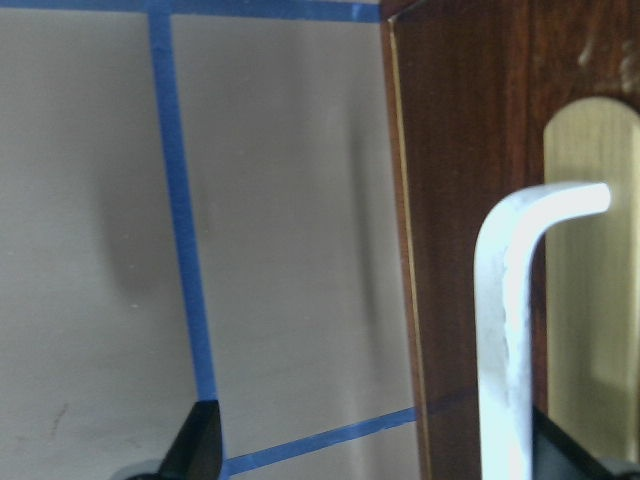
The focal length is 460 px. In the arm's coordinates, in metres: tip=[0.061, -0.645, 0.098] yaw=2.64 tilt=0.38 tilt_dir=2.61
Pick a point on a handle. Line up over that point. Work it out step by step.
Handle: pixel (504, 329)
Spot straight below the gripper: (277, 325)
Error right in the picture: about 0.023 m
Error up in the picture: about 0.038 m
Picture right, in the arm's axes = (cos(yaw), sin(yaw)) = (cos(2.64), sin(2.64)) = (-0.877, 0.481)
Picture up, in the arm's axes = (-sin(yaw), cos(yaw)) = (-0.481, -0.877)
Move = error right * picture right + error up * picture up = 0.023 * (-0.877, 0.481) + 0.038 * (-0.481, -0.877) = (-0.038, -0.022) m
New position = tip + move = (0.061, -0.645) + (-0.038, -0.022) = (0.023, -0.667) m
Length of the move = sqrt((-0.038)^2 + (-0.022)^2) = 0.044 m
Already lined up (within 0.02 m)? 0.044 >= 0.02, so no
